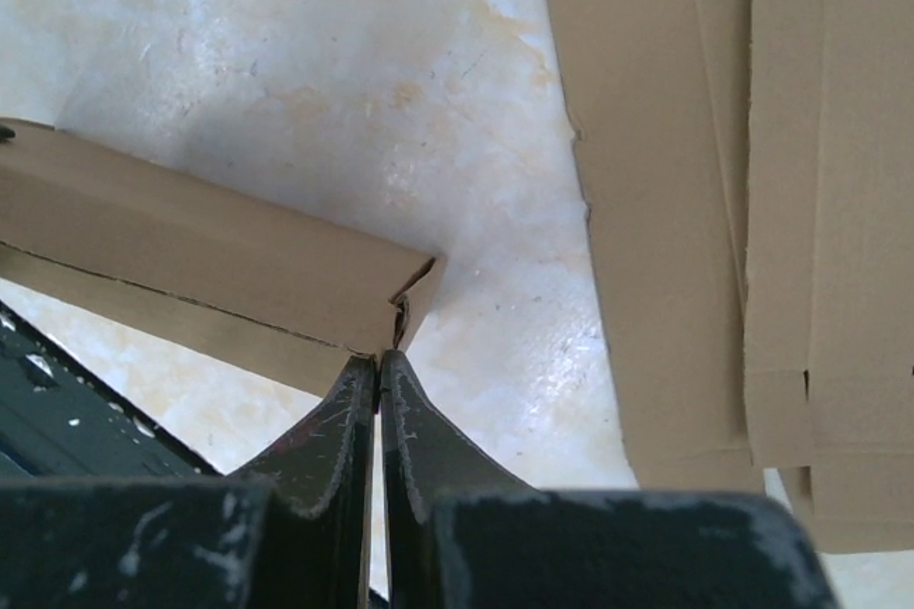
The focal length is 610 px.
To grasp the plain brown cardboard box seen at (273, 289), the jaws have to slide left.
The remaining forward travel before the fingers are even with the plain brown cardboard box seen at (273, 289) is 17 millimeters.
